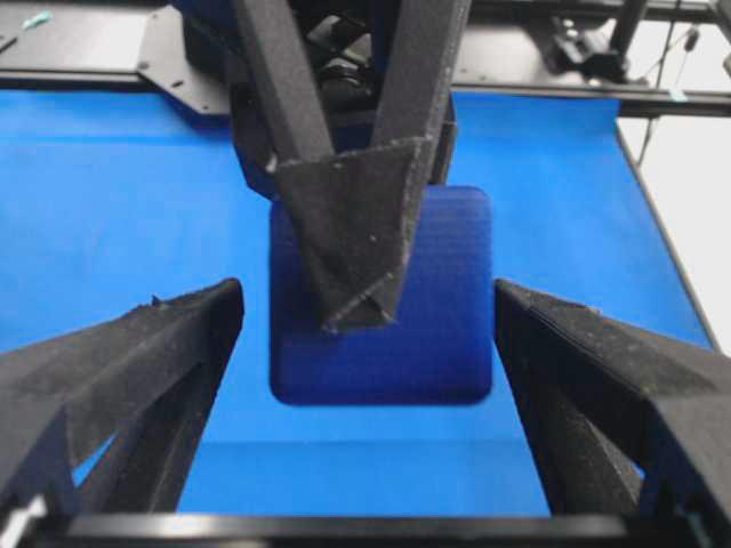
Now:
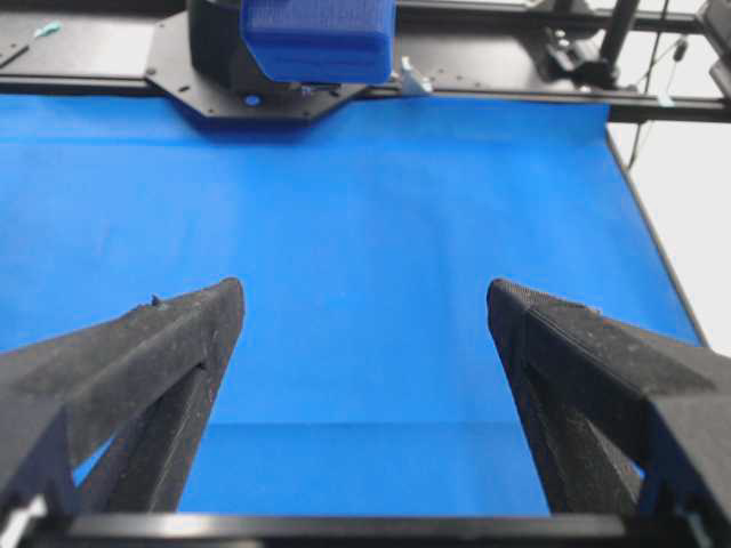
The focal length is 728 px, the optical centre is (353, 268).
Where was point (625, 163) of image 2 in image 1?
[635, 161]
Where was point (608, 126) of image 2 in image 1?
[618, 121]
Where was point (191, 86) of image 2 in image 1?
[184, 81]
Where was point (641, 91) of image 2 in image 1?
[652, 85]
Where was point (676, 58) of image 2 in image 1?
[687, 49]
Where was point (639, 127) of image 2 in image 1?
[649, 122]
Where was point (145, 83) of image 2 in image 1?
[137, 78]
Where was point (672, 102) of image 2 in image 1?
[684, 96]
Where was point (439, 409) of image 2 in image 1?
[442, 424]
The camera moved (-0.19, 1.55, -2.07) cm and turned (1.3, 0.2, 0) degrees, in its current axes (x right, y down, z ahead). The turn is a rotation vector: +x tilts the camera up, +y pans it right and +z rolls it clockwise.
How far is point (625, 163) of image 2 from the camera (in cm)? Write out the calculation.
In image 1: (635, 161)
Lens distortion: small
With the camera's turn undone = (635, 161) rotated by (-1.3, -0.2, 0) degrees = (631, 178)
Disparity in y = 178 − 163 = 15 px
Pixels from centre = 178 − 268 = -90 px
Depth = (focal length × move down − pixels from centre × move ahead) ÷ disparity = (728 × 1.55 − (-90) × (-2.07)) ÷ 15 = (1128.4 − 186.3) ÷ 15 = 942.1 ÷ 15 = 62.8 cm
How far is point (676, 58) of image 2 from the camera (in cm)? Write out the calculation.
In image 1: (687, 49)
Lens distortion: small
With the camera's turn undone = (687, 49) rotated by (-1.3, -0.2, 0) degrees = (682, 67)
Disparity in y = 67 − 58 = 9 px, too small to triangulate
Depth ≈ 74.1 cm
